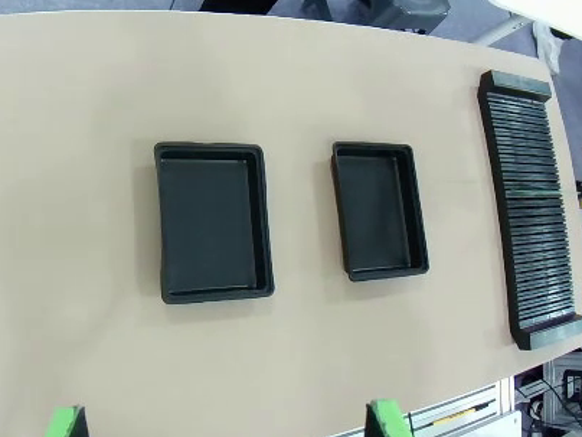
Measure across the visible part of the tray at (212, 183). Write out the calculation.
True span ~ 13.0 cm
Edge pixels: (162, 224), (267, 218)
Span in the image = sqrt((267 - 162)**2 + (224 - 218)**2) = 105 px
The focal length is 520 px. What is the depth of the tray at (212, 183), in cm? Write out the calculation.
Distance = focal length * true span / span in the image = 520 * 13.0 / 105 = 64.4 cm
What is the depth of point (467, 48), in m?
0.825
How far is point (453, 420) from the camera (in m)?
0.900
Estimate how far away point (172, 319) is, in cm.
62.0
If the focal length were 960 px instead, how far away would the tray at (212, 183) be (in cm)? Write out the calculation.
Distance = focal length * true span / span in the image = 960 * 13.0 / 105 = 118.9 cm
